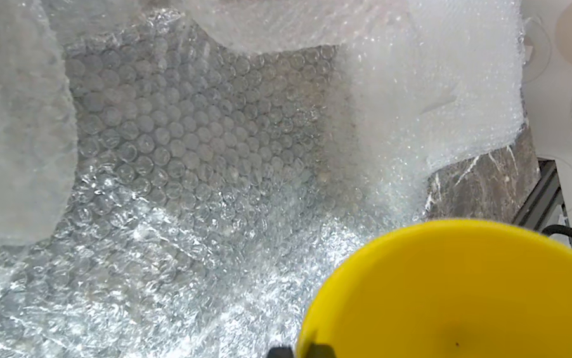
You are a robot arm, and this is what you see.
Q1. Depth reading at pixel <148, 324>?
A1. 24.1 cm

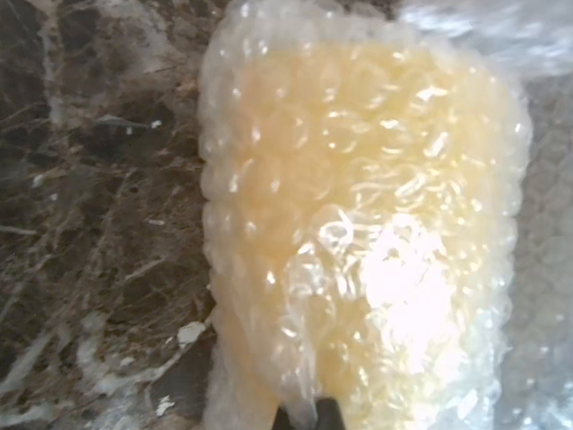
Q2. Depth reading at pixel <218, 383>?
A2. 15.3 cm

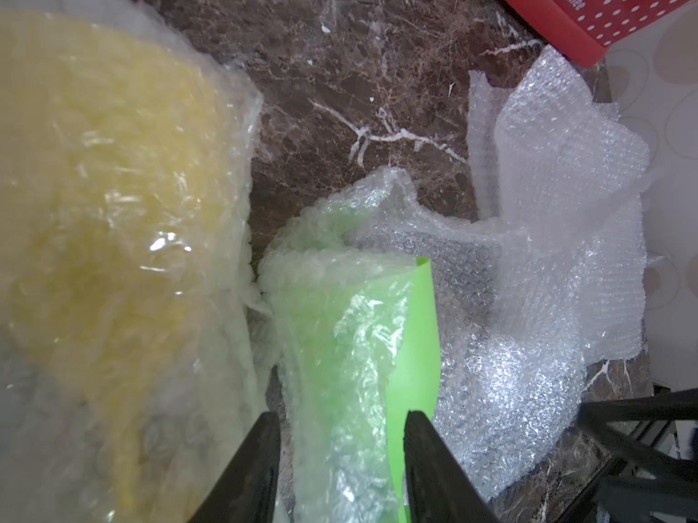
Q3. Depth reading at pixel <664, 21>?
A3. 49.7 cm

